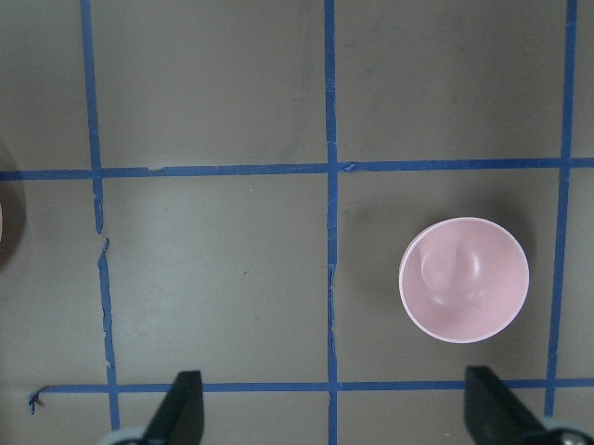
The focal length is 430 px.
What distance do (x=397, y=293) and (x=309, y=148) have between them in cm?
18.1

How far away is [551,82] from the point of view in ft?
1.407

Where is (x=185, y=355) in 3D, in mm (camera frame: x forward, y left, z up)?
(473, 129, -150)

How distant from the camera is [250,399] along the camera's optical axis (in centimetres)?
47.8

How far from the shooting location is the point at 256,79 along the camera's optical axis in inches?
17.02

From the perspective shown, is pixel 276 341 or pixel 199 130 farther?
pixel 276 341

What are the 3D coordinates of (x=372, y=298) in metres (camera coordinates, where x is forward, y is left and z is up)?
(0.462, -0.075, -0.086)

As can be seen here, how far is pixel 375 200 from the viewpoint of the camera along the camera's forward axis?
17.63 inches

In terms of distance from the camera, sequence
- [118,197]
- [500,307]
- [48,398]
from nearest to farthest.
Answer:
[500,307]
[118,197]
[48,398]

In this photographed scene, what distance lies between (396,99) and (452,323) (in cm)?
23.2

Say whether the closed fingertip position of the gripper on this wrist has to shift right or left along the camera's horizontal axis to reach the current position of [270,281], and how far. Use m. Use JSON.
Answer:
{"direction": "left", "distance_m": 0.045}

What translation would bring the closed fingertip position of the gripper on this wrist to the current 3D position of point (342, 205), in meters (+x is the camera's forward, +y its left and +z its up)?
(0.289, -0.031, 0.075)

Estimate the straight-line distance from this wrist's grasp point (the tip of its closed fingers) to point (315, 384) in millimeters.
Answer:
337

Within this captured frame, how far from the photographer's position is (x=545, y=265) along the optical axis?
17.90 inches

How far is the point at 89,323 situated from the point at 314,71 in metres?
0.361

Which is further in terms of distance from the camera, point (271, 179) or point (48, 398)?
point (48, 398)

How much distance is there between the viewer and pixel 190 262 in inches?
18.05

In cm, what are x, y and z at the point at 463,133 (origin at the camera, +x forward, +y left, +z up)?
(43.7, -16.4, 8.7)

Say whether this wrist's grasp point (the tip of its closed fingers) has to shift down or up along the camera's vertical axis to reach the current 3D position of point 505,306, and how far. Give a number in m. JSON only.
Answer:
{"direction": "down", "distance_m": 0.024}

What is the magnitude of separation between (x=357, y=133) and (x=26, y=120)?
0.340m

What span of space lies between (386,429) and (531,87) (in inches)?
15.60

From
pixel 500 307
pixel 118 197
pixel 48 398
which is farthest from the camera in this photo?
pixel 48 398

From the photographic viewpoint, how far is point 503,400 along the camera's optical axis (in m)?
0.120

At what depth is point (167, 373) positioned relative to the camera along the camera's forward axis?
0.476 m

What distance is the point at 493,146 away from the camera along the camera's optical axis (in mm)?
438

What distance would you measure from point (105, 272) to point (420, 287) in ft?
1.106
